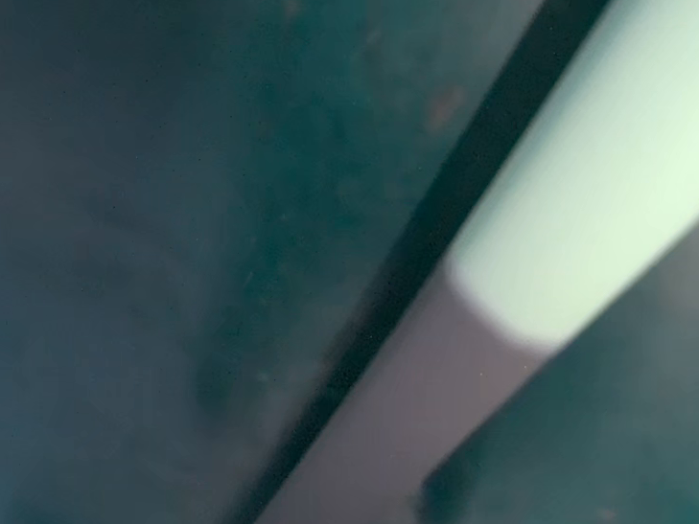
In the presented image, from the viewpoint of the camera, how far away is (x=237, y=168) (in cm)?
7.2

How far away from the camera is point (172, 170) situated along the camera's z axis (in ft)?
0.241

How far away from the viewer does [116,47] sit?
0.215ft

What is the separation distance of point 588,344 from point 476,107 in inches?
1.18

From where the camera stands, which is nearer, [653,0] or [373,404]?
[653,0]

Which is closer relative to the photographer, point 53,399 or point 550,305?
point 550,305

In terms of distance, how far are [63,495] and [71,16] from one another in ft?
0.277

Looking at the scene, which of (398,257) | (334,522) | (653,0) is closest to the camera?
(653,0)

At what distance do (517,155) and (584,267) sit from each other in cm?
1.2

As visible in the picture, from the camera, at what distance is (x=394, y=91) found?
0.212 feet

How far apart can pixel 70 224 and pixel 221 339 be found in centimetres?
2.5

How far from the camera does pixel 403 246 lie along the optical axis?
0.246 feet

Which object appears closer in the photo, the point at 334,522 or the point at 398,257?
the point at 398,257

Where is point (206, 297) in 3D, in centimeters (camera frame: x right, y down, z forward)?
(-1.9, 0.4, 8.4)

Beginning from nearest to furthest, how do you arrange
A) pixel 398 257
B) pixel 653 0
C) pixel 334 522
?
pixel 653 0 → pixel 398 257 → pixel 334 522

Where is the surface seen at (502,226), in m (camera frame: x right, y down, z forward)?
(0.015, -0.003, 0.066)

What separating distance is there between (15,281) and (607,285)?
7.6 cm

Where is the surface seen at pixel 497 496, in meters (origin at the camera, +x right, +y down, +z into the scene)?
(0.020, 0.030, 0.096)

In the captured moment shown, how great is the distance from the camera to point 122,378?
0.095 meters

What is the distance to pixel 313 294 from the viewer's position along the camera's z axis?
0.081 m

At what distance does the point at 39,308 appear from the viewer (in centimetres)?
9.0

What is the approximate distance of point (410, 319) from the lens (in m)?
0.077

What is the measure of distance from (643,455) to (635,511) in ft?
0.034
